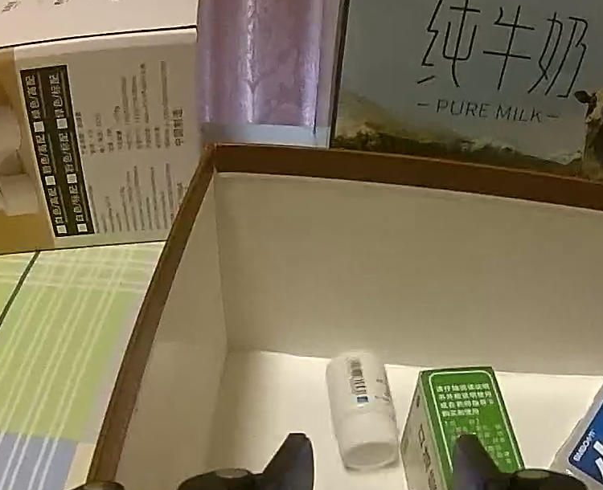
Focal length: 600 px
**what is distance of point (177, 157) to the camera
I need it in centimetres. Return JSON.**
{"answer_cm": 31.7}

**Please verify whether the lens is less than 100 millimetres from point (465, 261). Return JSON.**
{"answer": false}

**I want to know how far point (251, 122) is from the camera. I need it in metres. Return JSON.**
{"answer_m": 1.381}

